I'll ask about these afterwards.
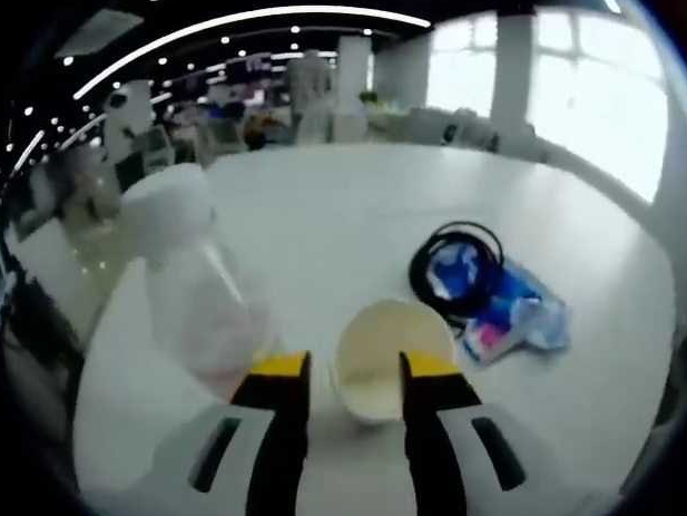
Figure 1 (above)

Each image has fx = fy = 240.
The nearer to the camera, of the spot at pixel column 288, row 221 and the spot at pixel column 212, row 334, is the spot at pixel column 212, row 334.
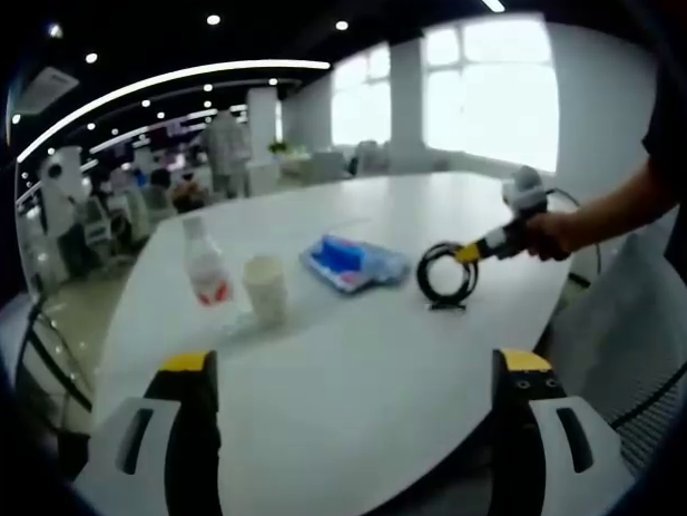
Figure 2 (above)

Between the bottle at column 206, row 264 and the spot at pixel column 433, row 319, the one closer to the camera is the bottle at column 206, row 264.
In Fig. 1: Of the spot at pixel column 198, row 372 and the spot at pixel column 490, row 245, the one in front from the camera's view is the spot at pixel column 198, row 372.
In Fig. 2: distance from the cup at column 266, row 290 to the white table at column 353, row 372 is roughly 15 cm
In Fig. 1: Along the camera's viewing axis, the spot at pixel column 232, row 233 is 35 cm out.
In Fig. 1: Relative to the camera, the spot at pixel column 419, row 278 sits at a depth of 25 cm.
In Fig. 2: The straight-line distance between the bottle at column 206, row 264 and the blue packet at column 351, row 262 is 25 cm.
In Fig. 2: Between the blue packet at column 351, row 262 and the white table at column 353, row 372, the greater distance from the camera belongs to the blue packet.
